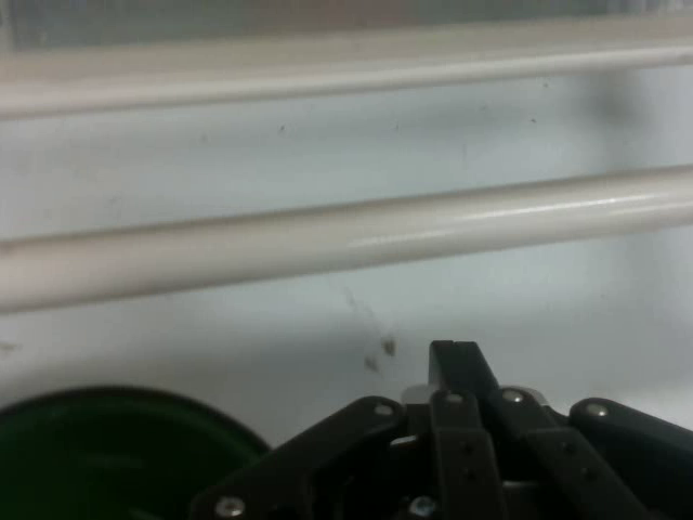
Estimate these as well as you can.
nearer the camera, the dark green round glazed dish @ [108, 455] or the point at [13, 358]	the dark green round glazed dish @ [108, 455]
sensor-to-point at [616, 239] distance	33.4 cm
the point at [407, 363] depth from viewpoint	29.0 cm
